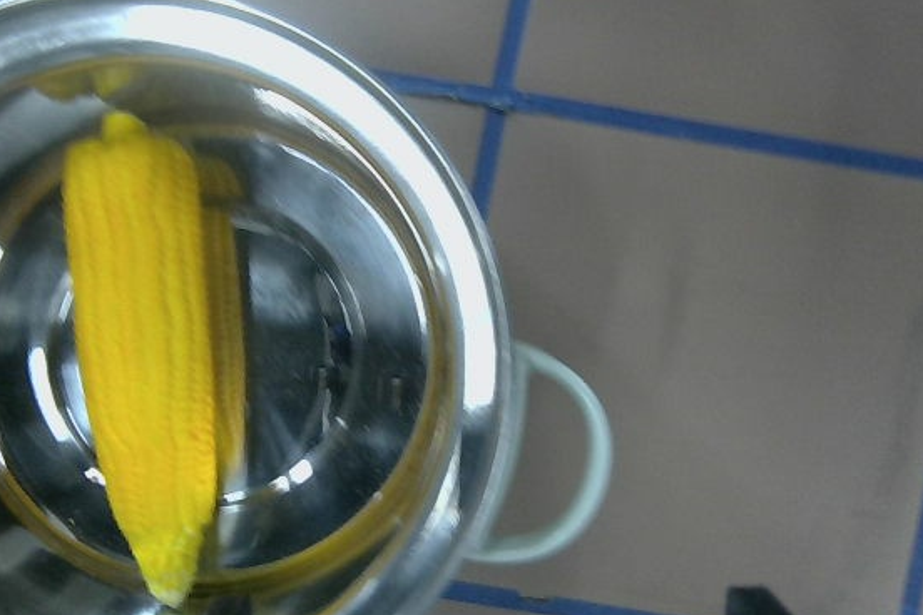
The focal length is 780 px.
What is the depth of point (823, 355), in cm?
36.9
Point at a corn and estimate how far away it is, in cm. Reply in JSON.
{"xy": [149, 254], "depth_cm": 28.2}
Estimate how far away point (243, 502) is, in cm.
34.0
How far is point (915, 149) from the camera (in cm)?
36.4
